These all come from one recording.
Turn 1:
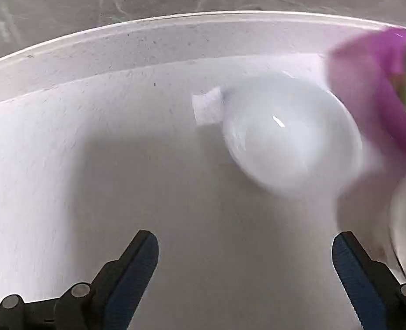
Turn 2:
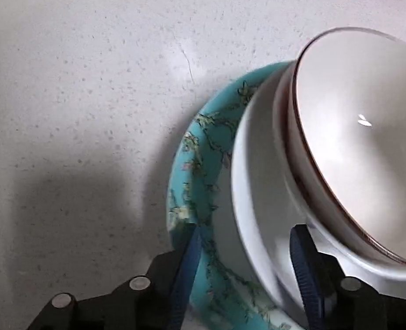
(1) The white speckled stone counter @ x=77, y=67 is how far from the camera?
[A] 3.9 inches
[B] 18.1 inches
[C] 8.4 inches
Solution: [C] 8.4 inches
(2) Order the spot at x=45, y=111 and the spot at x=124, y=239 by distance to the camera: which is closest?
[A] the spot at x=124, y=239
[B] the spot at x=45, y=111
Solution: [A] the spot at x=124, y=239
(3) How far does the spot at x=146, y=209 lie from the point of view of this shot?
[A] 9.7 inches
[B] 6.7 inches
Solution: [B] 6.7 inches
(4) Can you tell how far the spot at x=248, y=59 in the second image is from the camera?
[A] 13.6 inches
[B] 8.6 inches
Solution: [B] 8.6 inches
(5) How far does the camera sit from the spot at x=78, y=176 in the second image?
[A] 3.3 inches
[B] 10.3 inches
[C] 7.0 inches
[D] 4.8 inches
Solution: [C] 7.0 inches
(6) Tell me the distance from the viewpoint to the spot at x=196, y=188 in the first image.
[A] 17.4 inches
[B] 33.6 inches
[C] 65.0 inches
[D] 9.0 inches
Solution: [D] 9.0 inches
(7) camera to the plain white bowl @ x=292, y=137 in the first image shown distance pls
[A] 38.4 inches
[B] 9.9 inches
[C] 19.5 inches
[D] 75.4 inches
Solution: [B] 9.9 inches
